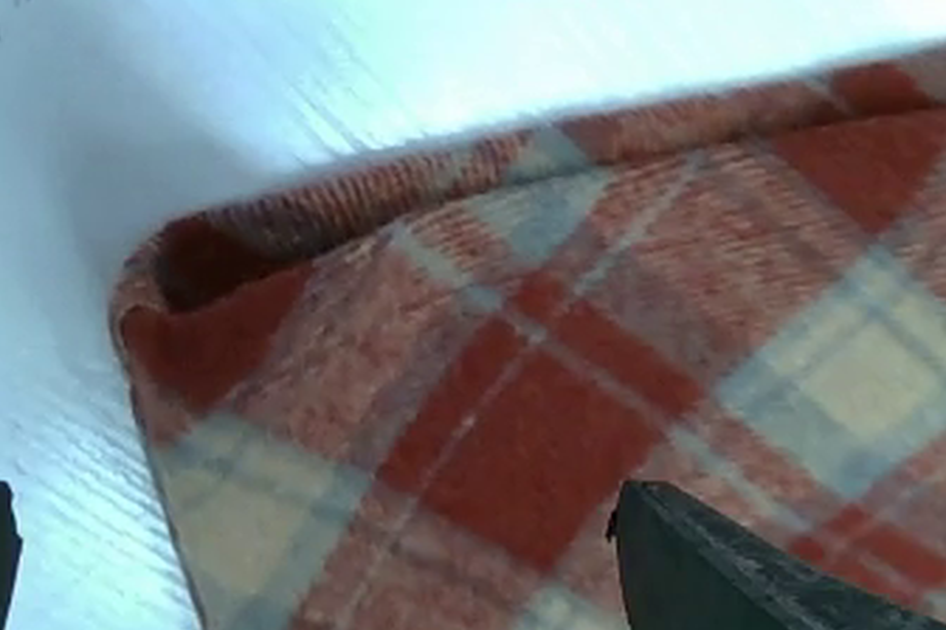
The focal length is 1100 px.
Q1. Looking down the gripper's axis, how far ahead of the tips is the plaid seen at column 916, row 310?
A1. 7.1 centimetres

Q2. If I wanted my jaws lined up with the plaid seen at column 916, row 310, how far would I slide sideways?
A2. 12.5 centimetres right

